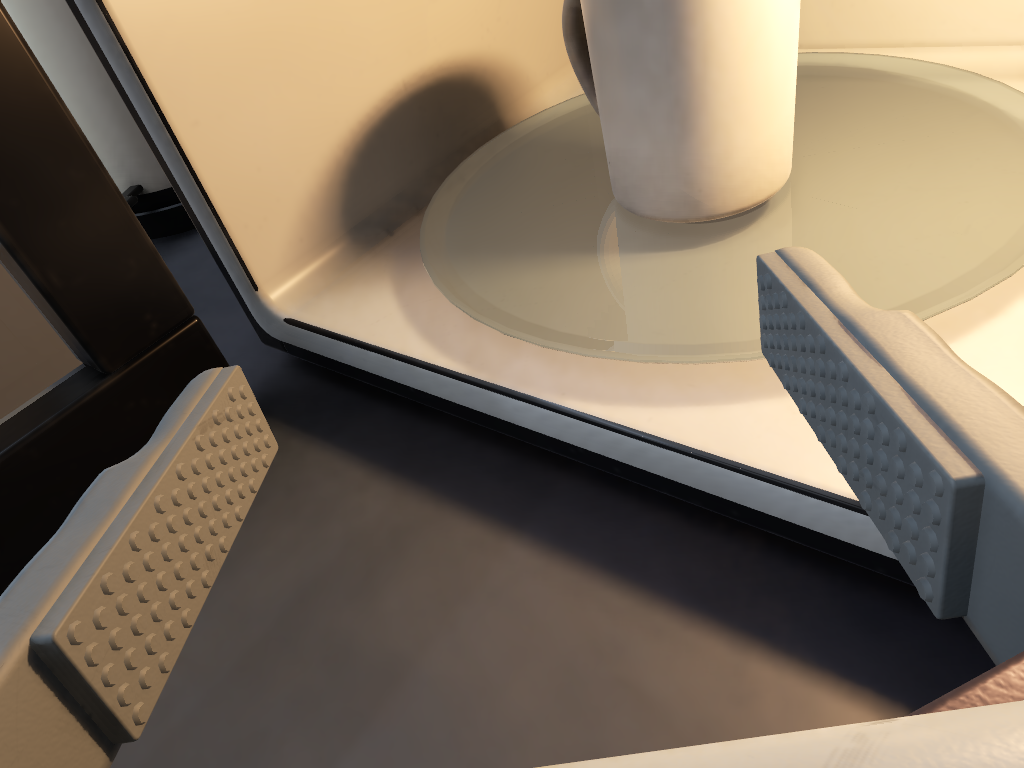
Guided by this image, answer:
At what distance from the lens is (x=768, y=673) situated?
201 mm

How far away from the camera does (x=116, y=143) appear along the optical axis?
511 millimetres

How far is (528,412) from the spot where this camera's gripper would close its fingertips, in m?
0.110

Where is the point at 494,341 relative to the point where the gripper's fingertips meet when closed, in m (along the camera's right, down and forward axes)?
(-0.004, -0.012, 0.133)

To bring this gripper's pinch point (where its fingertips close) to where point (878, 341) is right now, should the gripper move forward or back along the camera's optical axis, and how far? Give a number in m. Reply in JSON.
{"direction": "back", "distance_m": 0.047}

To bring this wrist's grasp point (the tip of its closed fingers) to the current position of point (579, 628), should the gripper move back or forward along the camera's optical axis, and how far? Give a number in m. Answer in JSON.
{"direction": "forward", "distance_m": 0.079}

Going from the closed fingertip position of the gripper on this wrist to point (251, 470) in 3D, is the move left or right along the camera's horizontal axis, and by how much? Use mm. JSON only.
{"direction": "left", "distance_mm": 50}

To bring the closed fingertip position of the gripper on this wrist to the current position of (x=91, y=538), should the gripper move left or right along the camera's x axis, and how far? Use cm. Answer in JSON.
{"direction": "left", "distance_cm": 5.8}

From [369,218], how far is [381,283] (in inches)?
2.11

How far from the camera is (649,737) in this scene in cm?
19.6

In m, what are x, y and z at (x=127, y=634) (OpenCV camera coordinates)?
(-0.054, 0.035, 0.099)

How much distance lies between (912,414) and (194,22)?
29.5 centimetres

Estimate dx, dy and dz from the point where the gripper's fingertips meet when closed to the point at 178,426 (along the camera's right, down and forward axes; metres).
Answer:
(-0.057, 0.013, -0.019)

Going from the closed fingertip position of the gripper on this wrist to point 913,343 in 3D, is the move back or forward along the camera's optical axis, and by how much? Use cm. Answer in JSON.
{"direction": "back", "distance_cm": 4.9}

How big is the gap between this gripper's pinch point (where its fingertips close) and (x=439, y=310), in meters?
0.164

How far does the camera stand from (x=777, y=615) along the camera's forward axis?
21.3 centimetres

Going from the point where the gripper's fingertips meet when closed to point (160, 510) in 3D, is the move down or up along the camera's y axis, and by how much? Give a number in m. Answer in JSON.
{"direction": "down", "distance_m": 0.025}

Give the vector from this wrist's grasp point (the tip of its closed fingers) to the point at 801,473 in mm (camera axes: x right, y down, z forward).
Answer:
(84, 30, 54)

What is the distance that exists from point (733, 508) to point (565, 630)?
2.57 inches

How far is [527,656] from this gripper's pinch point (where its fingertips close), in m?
0.118
